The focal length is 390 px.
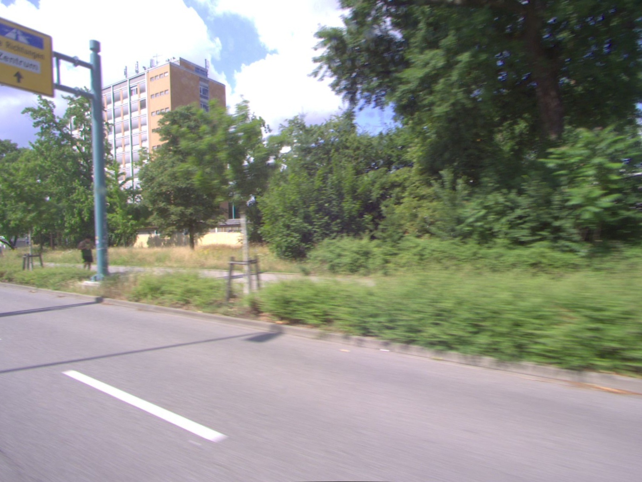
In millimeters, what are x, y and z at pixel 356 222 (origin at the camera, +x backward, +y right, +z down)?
(-20562, 1861, -911)

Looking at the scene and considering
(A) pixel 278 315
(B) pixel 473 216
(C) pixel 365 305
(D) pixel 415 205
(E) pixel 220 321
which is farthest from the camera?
(D) pixel 415 205

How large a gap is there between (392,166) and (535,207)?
18305mm

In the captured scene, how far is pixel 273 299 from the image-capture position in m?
7.40

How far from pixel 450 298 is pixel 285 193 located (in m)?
15.8

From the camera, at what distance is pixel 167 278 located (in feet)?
35.2

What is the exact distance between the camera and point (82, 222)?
125ft

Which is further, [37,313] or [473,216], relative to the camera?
[473,216]

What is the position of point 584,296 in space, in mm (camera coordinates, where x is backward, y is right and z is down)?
(-4413, 3067, 619)

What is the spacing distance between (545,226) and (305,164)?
14.1 meters

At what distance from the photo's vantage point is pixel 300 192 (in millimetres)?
22151

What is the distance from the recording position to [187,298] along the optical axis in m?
9.27

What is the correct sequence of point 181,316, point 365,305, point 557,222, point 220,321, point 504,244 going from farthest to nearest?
point 504,244
point 557,222
point 181,316
point 220,321
point 365,305

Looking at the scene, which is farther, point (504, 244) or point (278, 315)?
point (504, 244)

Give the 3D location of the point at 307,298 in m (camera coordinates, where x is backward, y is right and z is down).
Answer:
(-6.94, -0.22, 0.97)

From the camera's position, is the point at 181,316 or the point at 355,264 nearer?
the point at 181,316

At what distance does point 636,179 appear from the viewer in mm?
9698

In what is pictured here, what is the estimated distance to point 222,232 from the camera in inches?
1683

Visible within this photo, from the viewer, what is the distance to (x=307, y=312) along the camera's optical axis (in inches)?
275

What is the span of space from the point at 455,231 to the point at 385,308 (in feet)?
25.1

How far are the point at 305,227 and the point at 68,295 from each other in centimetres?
981

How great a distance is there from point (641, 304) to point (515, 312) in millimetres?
1358

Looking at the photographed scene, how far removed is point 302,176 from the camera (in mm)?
20437
